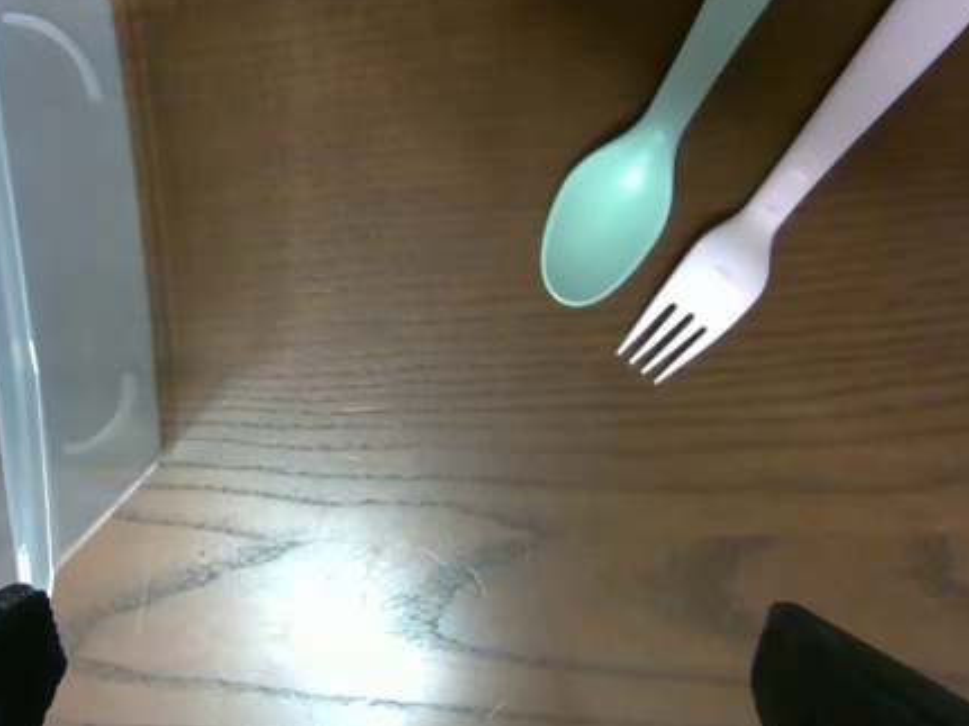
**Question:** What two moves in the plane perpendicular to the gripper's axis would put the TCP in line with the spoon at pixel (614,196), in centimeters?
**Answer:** right by 6.5 centimeters, then up by 3.2 centimeters

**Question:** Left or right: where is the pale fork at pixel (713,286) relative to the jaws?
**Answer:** right

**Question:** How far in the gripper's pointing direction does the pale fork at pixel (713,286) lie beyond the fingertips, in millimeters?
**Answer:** 144 millimeters

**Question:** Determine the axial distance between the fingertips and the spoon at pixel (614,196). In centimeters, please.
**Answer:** 15.4 centimeters

